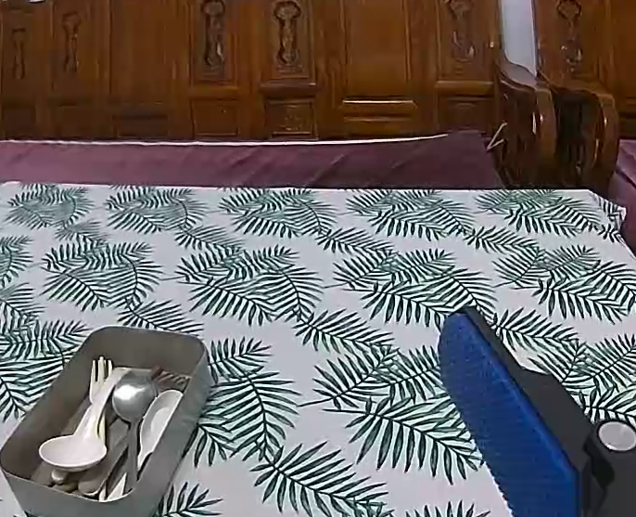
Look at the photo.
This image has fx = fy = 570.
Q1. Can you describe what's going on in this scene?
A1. A table covered with a white cloth printed with green palm leaves holds a grey metallic-looking container of spoons and a fork. A blue, textured gripper finger with black backing reaches in from the right. Behind the table are a maroon cushion or cover and carved wooden furniture.

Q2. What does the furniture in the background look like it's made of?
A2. It looks like carved, polished brown wood.

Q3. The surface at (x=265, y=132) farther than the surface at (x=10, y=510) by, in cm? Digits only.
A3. 118.8

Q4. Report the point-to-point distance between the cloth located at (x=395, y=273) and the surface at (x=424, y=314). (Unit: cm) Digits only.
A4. 9.6

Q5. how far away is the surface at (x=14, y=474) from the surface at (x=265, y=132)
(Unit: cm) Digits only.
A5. 130.5

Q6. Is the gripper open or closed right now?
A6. I can't tell for sure, because only one blue finger is clearly in view on the right.

